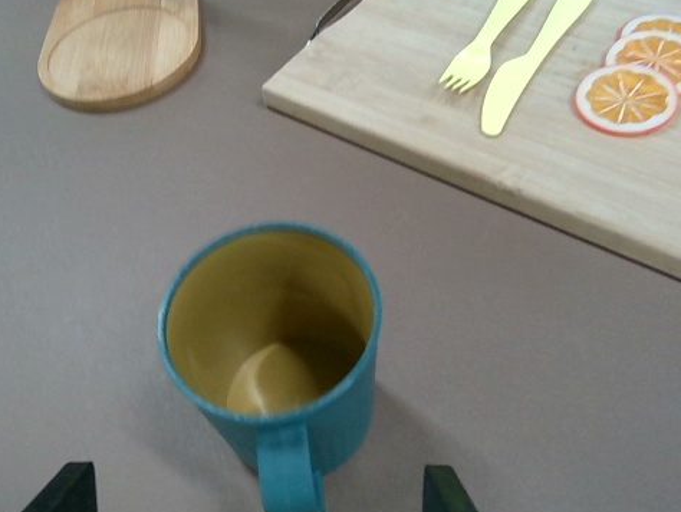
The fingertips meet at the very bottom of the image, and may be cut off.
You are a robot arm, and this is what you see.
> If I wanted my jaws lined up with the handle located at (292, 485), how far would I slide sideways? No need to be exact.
1 centimetre to the right.
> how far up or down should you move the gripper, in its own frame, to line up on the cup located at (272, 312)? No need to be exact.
It's 4 centimetres up in the gripper's frame.
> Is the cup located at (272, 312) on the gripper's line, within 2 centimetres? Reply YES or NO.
NO.
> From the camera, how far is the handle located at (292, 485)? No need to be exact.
18 centimetres.
